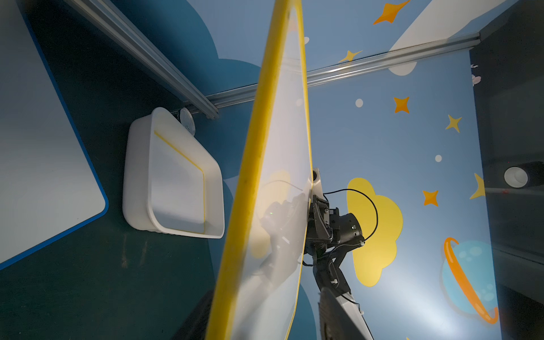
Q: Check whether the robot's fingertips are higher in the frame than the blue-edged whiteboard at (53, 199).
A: no
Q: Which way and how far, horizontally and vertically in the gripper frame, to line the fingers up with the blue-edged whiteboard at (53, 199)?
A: left by 27.3 cm, down by 3.8 cm
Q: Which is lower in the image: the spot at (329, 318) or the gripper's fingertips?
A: the spot at (329, 318)
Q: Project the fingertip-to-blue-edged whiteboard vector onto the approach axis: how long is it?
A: 14.4 cm
